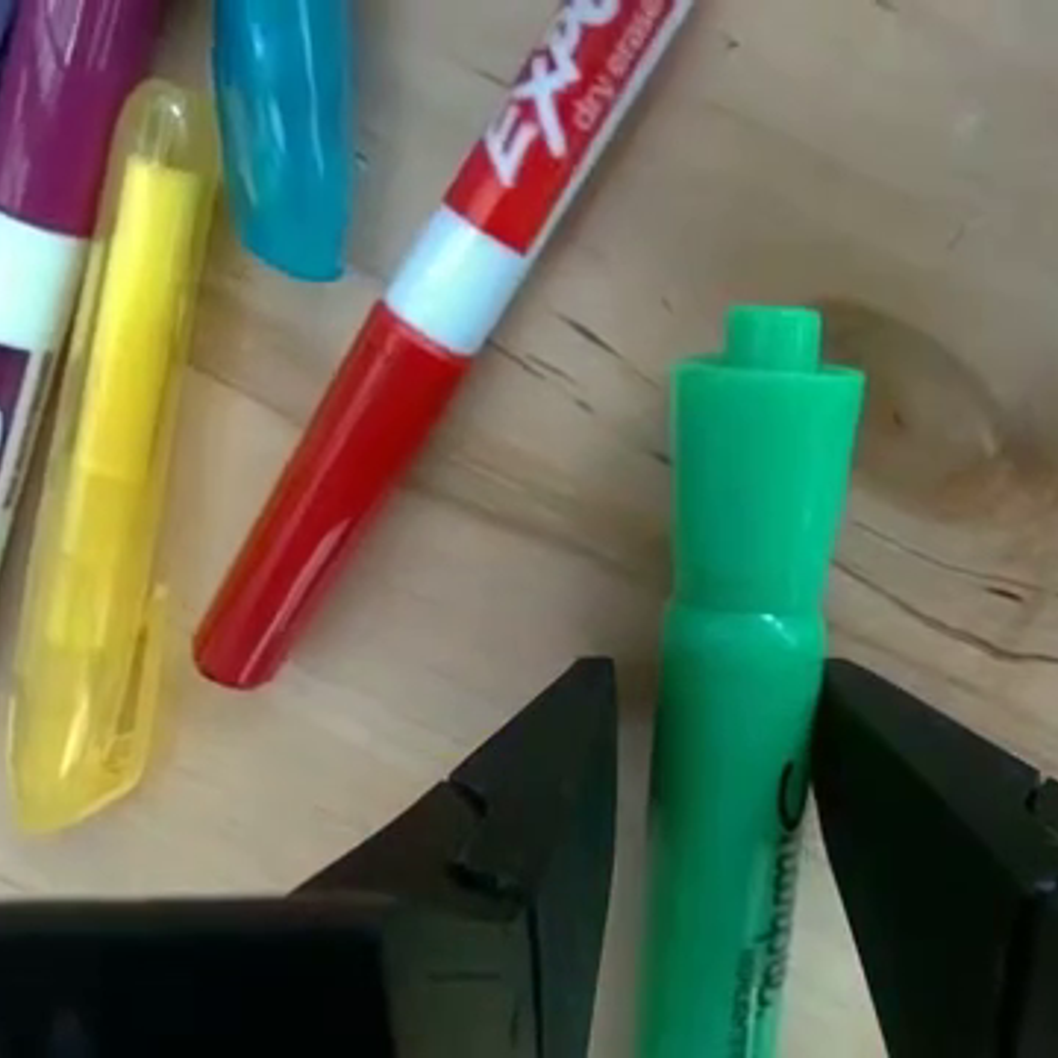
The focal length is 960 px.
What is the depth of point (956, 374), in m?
0.092
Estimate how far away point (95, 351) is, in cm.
10.0
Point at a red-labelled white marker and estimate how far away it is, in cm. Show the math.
Pixel: (595, 60)
Endpoints: (386, 299), (473, 353)
Apparent size = sqrt((473 - 386)^2 + (353 - 299)^2) = 102 px
Actual size ≈ 1.0 cm
Distance = focal length * actual size / apparent size = 960 * 1.0 / 102 = 9.4 cm
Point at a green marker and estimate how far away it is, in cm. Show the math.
Pixel: (765, 407)
Endpoints: (663, 679), (818, 688)
Apparent size = sqrt((818 - 663)^2 + (688 - 679)^2) = 155 px
Actual size ≈ 1.5 cm
Distance = focal length * actual size / apparent size = 960 * 1.5 / 155 = 9.3 cm
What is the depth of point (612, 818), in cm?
9.4
